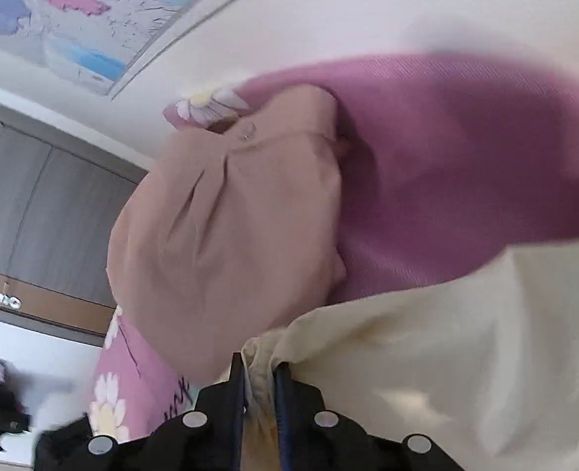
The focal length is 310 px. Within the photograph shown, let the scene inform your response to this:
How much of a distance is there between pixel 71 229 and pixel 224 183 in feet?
4.120

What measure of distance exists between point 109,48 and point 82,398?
6.004 ft

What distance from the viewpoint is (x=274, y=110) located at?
0.215 meters

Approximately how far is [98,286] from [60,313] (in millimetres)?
242

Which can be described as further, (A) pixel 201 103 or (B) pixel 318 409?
(A) pixel 201 103

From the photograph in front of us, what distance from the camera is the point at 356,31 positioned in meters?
0.147

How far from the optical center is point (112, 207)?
120.3cm

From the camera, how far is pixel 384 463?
2.33 inches

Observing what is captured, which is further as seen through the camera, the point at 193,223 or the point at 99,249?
the point at 99,249

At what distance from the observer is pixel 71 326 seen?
1161 mm

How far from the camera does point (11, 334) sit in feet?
3.059

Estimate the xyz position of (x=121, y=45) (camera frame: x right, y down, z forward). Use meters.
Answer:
(-0.171, -0.218, 0.246)

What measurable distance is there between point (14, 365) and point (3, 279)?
1.639 feet

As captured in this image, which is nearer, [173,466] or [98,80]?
[173,466]

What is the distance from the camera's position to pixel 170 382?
0.792 feet

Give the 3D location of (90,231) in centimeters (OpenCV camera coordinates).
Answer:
(-88.6, -4.7, 115.2)

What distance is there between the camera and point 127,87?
0.384 metres
